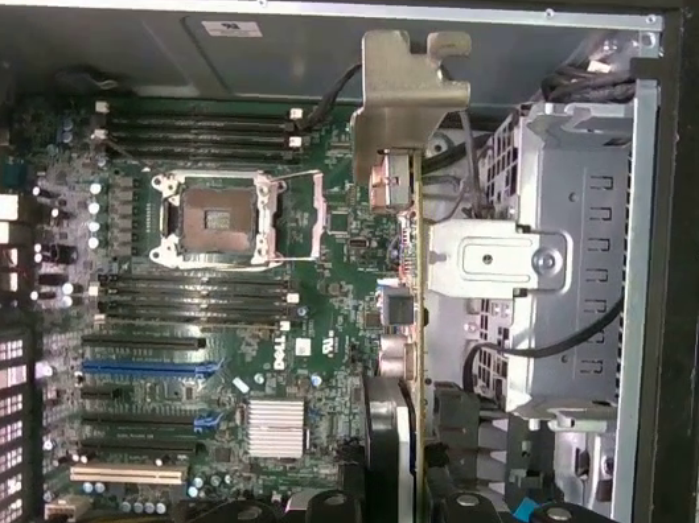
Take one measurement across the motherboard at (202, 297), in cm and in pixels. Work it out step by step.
Real size ≈ 30.3 cm
Opposite edges: (202, 102), (202, 498)
Size in pixels = 498 - 102 = 396 px
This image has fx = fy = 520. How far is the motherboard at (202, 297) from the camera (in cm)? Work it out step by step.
Distance = focal length * real size / size in pixels = 520 * 30.3 / 396 = 39.8 cm
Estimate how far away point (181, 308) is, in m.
0.40
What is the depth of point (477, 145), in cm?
41.1
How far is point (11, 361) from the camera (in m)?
0.38
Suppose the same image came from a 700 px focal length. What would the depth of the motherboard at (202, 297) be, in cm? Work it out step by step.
Distance = focal length * real size / size in pixels = 700 * 30.3 / 396 = 53.6 cm
